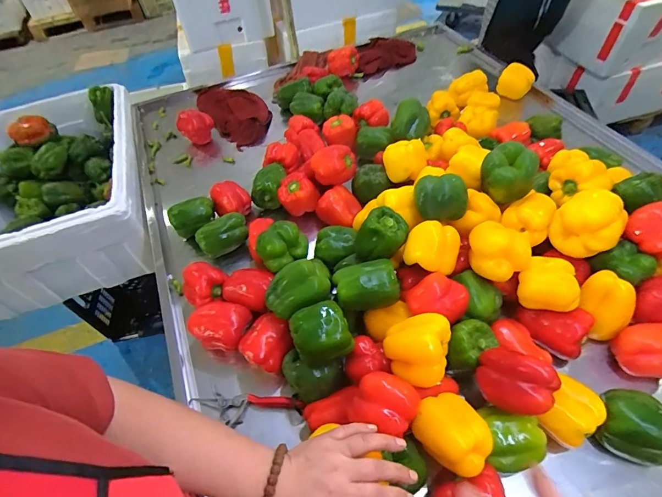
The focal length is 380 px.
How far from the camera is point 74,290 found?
94.0 centimetres

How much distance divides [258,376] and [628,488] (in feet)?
1.805

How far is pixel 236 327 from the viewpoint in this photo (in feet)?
1.976

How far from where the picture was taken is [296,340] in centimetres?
50.7

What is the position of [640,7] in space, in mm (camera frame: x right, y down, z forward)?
(1262, -980, 1530)

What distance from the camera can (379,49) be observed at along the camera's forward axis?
1178mm

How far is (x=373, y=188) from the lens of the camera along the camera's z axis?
30.57 inches

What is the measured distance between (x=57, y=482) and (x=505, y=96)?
1206 mm

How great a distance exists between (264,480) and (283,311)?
9.25 inches

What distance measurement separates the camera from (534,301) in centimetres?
57.1

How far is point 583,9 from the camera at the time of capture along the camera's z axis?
1765 millimetres

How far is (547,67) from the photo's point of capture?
199.2cm

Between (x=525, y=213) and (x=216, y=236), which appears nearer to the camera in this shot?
(x=525, y=213)

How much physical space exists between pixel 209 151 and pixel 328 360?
742 mm

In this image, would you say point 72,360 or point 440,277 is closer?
point 72,360

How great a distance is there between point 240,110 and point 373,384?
87.8 cm

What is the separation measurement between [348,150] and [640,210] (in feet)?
1.670

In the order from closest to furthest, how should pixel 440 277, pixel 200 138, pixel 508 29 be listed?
1. pixel 440 277
2. pixel 200 138
3. pixel 508 29

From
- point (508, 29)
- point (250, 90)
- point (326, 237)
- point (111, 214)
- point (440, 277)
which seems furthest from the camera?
point (508, 29)

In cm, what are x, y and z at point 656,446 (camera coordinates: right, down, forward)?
(40.2, 24.5, 46.4)

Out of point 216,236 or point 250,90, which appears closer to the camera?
point 216,236

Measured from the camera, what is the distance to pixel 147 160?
984mm

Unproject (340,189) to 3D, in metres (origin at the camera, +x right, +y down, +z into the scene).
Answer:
(0.019, -0.122, 0.772)
